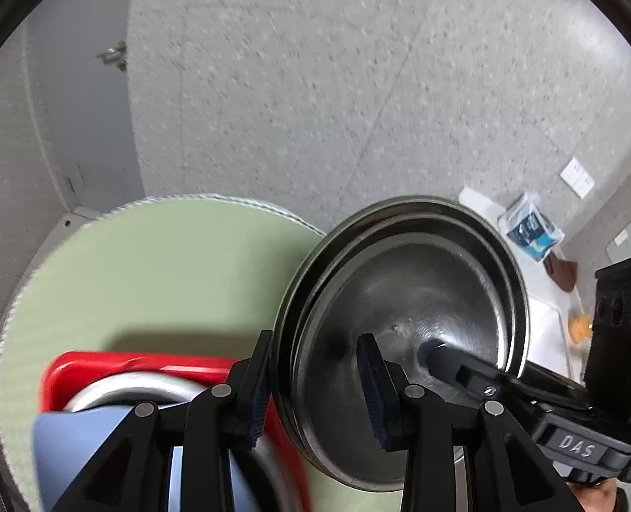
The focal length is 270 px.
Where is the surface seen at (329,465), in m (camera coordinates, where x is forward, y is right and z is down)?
(0.110, 0.007, 0.108)

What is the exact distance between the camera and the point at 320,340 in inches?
5.20

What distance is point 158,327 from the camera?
0.613 ft

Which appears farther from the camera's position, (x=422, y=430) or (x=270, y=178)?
(x=270, y=178)

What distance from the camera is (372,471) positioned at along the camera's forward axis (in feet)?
0.37

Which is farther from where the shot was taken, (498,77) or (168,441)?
(498,77)

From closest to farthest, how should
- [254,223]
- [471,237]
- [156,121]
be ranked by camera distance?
[471,237] → [254,223] → [156,121]

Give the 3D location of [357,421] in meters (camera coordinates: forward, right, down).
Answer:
(0.128, 0.023, 0.090)

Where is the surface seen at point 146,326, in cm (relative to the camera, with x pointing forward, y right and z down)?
(18.6, -13.7, 5.7)

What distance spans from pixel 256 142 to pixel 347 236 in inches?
32.81

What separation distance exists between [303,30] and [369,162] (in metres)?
0.48

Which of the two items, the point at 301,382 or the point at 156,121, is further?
the point at 156,121

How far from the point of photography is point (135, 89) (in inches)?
26.77

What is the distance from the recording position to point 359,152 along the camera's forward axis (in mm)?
829

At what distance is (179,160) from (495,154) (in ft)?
3.78

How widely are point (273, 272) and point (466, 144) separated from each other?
0.82 meters

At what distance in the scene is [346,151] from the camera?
83.0cm

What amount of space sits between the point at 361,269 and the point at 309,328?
0.04 m

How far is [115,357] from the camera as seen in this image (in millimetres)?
170

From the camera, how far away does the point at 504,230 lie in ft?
2.73

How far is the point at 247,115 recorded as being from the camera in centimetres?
77.1

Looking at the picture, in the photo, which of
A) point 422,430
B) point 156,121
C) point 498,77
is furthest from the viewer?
point 156,121

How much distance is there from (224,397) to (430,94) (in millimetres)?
837
